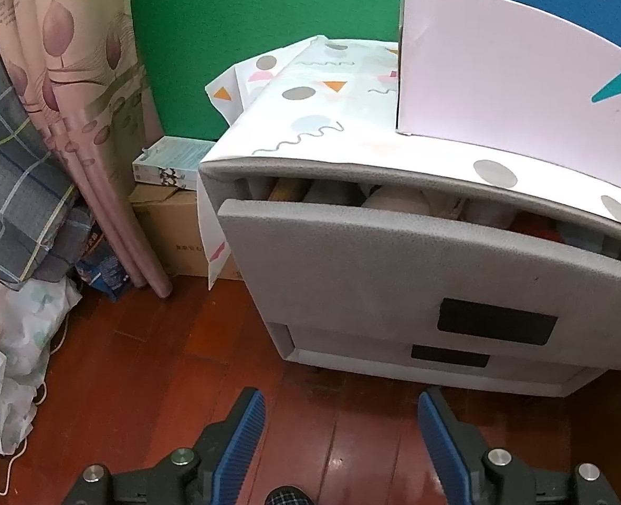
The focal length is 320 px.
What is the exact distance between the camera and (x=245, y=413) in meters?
0.09

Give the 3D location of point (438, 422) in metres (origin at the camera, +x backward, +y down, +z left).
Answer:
(-0.081, 0.050, -0.038)

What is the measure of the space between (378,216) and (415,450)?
1.374 ft

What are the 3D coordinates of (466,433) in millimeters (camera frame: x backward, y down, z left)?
(-73, 50, -44)

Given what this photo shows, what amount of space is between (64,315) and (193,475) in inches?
34.92

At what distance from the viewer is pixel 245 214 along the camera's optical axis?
24.7 centimetres

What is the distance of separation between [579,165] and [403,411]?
1.500 ft

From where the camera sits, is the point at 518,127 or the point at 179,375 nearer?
the point at 518,127

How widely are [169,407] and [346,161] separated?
53.8cm

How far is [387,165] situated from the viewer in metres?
0.23

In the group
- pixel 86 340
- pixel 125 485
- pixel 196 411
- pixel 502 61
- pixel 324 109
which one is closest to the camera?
pixel 125 485

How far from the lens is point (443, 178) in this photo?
0.22m

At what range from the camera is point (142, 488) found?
5.8 cm

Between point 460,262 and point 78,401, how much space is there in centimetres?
77.7

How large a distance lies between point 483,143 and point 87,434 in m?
0.82

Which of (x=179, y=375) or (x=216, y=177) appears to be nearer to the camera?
(x=216, y=177)

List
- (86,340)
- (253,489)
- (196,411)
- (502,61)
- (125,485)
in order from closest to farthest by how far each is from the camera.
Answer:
1. (125,485)
2. (502,61)
3. (253,489)
4. (196,411)
5. (86,340)

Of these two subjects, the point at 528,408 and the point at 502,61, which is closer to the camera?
the point at 502,61

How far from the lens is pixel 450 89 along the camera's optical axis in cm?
22.4

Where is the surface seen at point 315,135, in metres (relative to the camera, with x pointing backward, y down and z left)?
(-0.260, -0.099, -0.002)

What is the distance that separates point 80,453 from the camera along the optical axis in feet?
1.49

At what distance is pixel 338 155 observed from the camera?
0.24 m

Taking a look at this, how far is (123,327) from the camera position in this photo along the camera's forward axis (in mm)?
646
